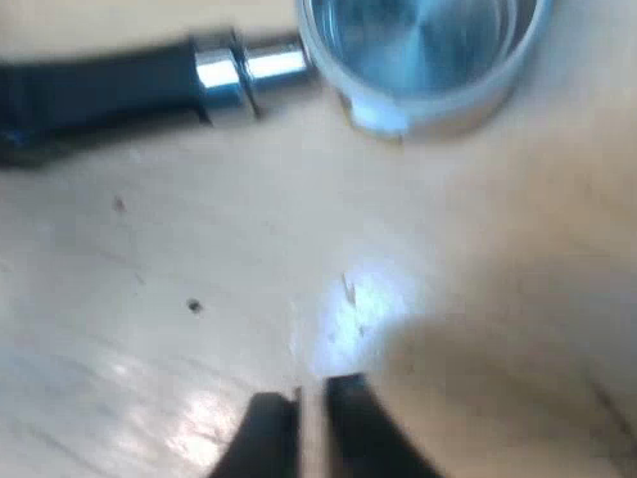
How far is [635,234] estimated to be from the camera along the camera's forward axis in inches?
8.71

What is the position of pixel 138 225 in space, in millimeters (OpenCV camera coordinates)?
(-56, -4, 242)

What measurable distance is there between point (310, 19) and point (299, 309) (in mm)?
85

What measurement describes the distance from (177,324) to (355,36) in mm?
100

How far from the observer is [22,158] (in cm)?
22.9

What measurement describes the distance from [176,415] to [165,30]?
0.388 feet

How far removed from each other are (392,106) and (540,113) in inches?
2.27

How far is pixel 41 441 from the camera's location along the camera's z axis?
0.245 metres

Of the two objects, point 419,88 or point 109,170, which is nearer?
point 419,88

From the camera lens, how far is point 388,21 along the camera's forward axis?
0.695ft

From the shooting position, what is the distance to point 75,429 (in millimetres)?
244

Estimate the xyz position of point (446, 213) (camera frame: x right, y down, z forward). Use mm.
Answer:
(37, -7, 229)

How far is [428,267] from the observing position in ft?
0.752

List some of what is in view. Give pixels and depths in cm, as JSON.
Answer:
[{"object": "counter", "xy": [63, 330], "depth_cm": 24.5}, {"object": "holder", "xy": [217, 72], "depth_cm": 21.5}]

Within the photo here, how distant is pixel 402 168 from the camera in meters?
0.231

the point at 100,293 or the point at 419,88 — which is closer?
the point at 419,88

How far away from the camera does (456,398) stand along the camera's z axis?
0.227m
